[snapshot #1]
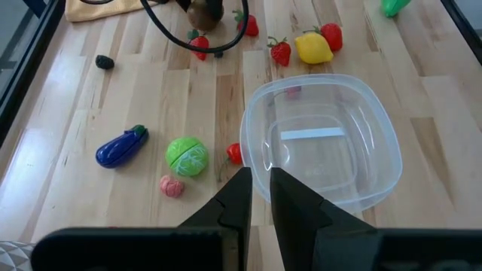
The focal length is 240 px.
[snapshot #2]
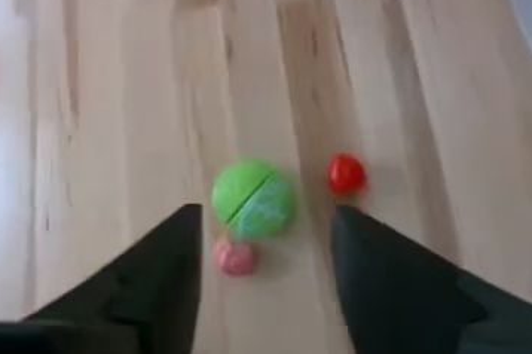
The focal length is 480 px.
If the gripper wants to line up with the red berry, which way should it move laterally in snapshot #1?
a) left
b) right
b
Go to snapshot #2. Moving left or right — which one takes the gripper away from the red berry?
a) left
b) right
a
